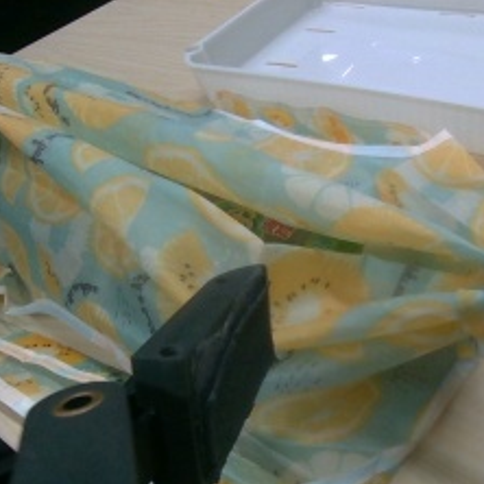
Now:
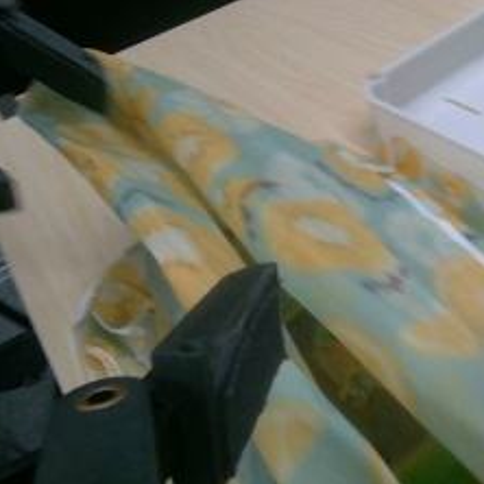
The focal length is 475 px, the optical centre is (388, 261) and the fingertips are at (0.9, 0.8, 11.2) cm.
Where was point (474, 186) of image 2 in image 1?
[291, 108]
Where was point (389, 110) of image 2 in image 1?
[207, 68]
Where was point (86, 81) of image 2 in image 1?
out of view
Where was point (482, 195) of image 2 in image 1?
[300, 112]
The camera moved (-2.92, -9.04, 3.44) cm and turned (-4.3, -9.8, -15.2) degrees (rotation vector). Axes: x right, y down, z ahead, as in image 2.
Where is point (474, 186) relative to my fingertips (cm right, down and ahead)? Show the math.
Match in image 1: (291, 108)
Lens distortion: small
With the camera's turn undone = (291, 108) rotated by (4.3, 9.8, 15.2) degrees = (420, 60)
Parallax in y = 60 − 186 = -126 px
Pixels from centre = 60 − 261 = -201 px
Depth = (focal length × move down − pixels from centre × move ahead) / parallax = (475 × (-9.04) − (-201) × 3.44) / (-126) = (-4294 − (-691.44)) / (-126) = -3602.56 / (-126) = 28.6 cm
Right of the camera = (x − centre x) × depth / focal length = (474 − 388) × 28.6 / 475 = 5.2 cm
Down from the camera = (y − centre y) × depth / focal length = (186 − 261) × 28.6 / 475 = -4.5 cm
From the fingertips = (right, down, depth) − fingertips = (5.2, -4.5, 28.6) − (0.9, 0.8, 11.2) = (4.3, -5.3, 17.4) cm
Between the fingers? no
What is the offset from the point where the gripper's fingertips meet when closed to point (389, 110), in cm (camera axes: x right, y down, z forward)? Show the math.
Match in image 1: (207, 68)
Lens distortion: small
With the camera's turn undone = (207, 68) rotated by (4.3, 9.8, 15.2) degrees = (350, 4)
Parallax in y = 4 − 110 = -106 px
Pixels from centre = 4 − 261 = -257 px
Depth = (focal length × move down − pixels from centre × move ahead) / parallax = (475 × (-9.04) − (-257) × 3.44) / (-106) = (-4294 − (-884.08)) / (-106) = -3409.92 / (-106) = 32.2 cm
Right of the camera = (x − centre x) × depth / focal length = (389 − 388) × 32.2 / 475 = 0.1 cm
Down from the camera = (y − centre y) × depth / focal length = (110 − 261) × 32.2 / 475 = -10.2 cm
From the fingertips = (right, down, depth) − fingertips = (0.1, -10.2, 32.2) − (0.9, 0.8, 11.2) = (-0.8, -11.0, 21.0) cm
Between the fingers? no
